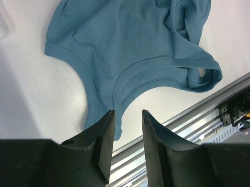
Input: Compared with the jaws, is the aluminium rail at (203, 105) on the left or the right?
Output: Right
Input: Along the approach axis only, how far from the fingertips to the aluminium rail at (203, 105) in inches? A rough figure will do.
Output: 6 inches
